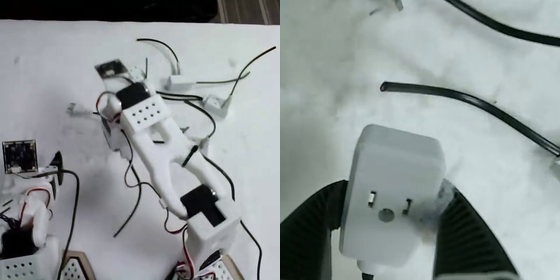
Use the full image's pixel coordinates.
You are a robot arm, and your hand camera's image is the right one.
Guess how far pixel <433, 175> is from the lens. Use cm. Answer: About 10.9 centimetres.
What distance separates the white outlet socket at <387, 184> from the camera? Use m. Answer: 0.110 metres or so.
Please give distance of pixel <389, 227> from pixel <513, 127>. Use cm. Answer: About 10.8 centimetres apart.
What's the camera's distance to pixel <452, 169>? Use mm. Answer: Looks like 203 millimetres.
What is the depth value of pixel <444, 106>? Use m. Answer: About 0.189 metres from the camera.
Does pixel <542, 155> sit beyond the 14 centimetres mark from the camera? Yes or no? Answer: yes
